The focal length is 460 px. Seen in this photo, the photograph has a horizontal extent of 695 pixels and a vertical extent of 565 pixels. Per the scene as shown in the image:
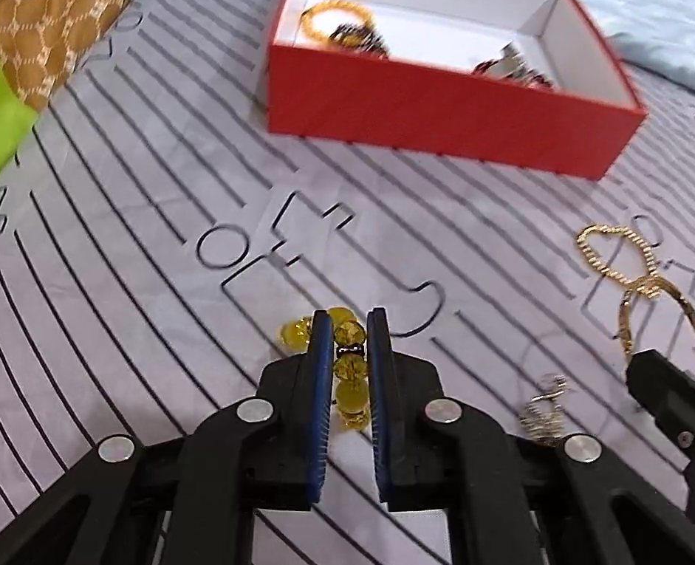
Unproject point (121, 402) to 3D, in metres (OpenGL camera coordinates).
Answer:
(-0.097, -0.056, -0.177)

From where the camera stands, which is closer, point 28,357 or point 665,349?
point 28,357

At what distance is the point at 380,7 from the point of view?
1.109ft

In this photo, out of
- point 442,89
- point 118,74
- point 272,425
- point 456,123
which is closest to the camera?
point 272,425

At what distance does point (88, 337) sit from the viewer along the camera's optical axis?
18.6 centimetres

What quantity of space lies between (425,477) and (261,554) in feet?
0.424

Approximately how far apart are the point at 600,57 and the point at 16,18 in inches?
18.52

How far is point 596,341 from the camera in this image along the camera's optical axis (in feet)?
0.719

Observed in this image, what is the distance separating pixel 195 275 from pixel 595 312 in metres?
0.212

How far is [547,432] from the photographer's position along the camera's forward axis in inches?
7.71

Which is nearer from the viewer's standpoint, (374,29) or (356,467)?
(356,467)

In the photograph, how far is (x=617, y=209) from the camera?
0.865ft

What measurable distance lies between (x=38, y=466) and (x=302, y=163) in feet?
0.691

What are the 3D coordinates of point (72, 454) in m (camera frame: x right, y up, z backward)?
(-0.117, -0.080, -0.162)

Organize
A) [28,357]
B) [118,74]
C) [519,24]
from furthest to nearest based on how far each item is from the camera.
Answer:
[519,24] → [118,74] → [28,357]

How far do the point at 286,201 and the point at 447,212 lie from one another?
0.088 meters

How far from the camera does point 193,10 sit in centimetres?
30.7

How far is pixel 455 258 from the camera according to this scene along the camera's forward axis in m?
0.232

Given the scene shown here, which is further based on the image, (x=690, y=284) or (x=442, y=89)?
(x=690, y=284)

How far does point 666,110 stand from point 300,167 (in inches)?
13.93

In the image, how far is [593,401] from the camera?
0.205 meters

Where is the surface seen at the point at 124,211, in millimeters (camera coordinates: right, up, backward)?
(-118, 34, -217)

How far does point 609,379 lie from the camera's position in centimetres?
21.1
